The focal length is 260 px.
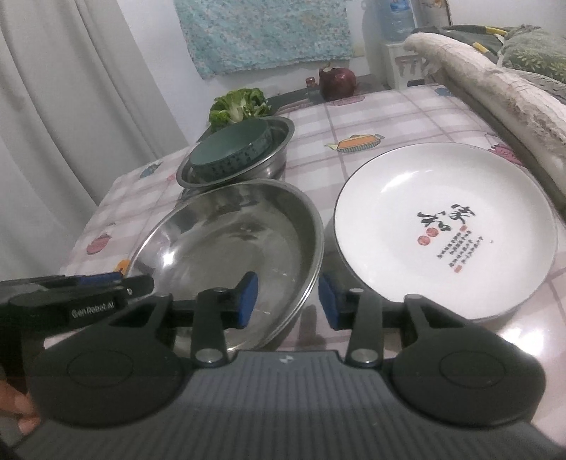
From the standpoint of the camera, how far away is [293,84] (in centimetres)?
189.6

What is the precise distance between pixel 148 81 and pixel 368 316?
184.6 centimetres

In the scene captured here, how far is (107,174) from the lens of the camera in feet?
4.27

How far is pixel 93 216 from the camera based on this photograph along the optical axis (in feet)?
1.60

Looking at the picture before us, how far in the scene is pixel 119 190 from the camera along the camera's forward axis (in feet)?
1.76

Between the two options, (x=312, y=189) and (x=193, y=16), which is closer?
(x=312, y=189)

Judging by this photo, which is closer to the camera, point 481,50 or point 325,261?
point 325,261

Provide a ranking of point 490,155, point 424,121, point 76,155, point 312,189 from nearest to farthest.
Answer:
point 490,155
point 312,189
point 424,121
point 76,155

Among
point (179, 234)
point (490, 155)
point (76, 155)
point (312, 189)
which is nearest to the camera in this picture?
point (490, 155)

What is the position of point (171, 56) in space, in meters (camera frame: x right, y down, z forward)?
(-0.850, -1.180, 1.546)

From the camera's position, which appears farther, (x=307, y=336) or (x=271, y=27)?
(x=271, y=27)

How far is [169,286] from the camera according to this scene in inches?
8.36

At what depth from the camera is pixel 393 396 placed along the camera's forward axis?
42 millimetres

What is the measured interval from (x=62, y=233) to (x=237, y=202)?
1303 mm

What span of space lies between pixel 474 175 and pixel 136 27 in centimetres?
193.1

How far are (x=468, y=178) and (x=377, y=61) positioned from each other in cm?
192.2

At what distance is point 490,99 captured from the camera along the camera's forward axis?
0.29m

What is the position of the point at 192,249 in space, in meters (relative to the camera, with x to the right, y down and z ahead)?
(-0.091, 0.031, 0.242)

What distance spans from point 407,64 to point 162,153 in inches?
72.83

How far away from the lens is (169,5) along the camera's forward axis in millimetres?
1443

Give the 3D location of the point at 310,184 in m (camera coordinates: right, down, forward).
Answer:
(0.026, -0.037, 0.299)

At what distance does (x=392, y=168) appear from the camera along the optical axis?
23.5 cm

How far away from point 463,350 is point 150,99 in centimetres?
189.9
